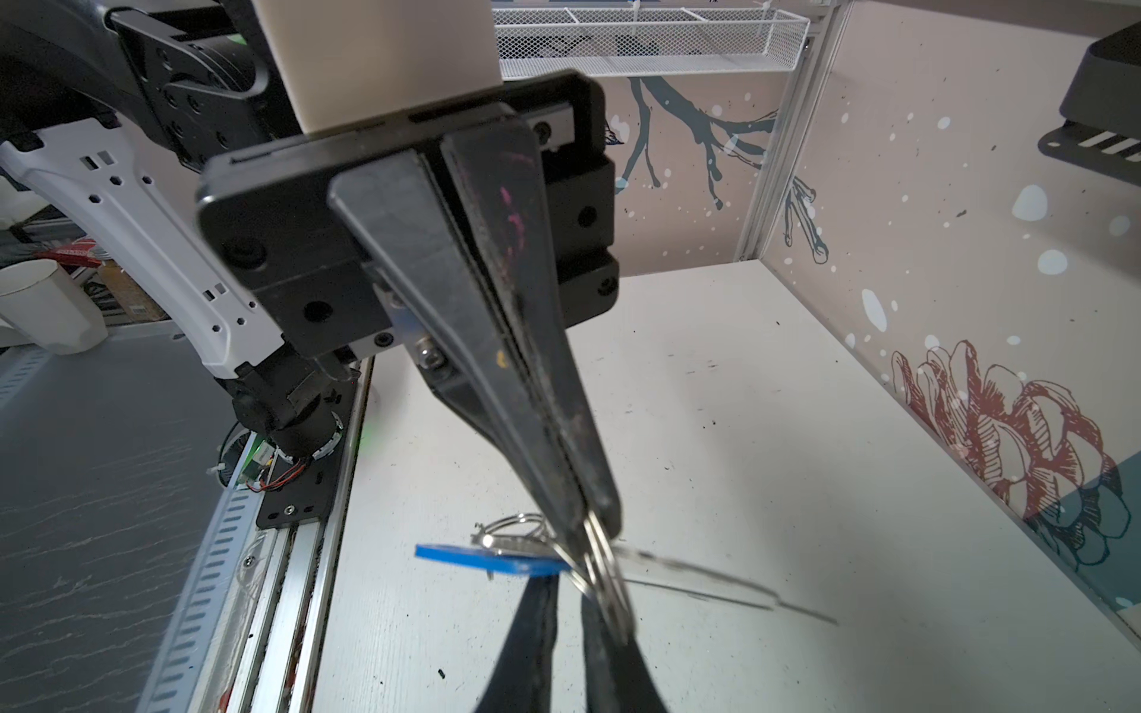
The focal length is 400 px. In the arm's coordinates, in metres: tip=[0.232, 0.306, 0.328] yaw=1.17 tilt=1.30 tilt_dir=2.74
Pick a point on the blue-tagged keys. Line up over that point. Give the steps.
Blue-tagged keys: pixel (488, 559)
Going straight down, the gripper lands at: (564, 579)
Error right in the image ≈ -0.017 m
Error up in the image ≈ 0.002 m
Image right, in the arm's axes = (cos(yaw), sin(yaw)) = (cos(1.17), sin(1.17)) = (0.390, 0.921)
Image up, in the arm's axes = (-sin(yaw), cos(yaw)) = (-0.921, 0.390)
Move = error right × image right + error up × image up = -0.017 × (0.390, 0.921) + 0.002 × (-0.921, 0.390) = (-0.008, -0.015) m
Goal = tip + move = (0.232, 0.306) + (-0.008, -0.015) = (0.224, 0.291) m
Length of the move = √((-0.008)² + (-0.015)²) = 0.017 m
Lined up before the move (within 0.02 m)? 0.017 < 0.02, so yes
